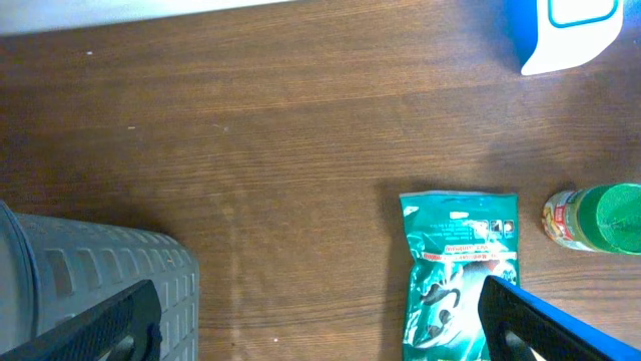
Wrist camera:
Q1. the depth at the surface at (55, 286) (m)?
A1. 0.165 m.

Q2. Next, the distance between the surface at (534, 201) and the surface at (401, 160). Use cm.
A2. 16.5 cm.

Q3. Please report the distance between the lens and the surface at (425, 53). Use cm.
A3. 41.6 cm.

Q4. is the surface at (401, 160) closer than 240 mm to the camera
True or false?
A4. False.

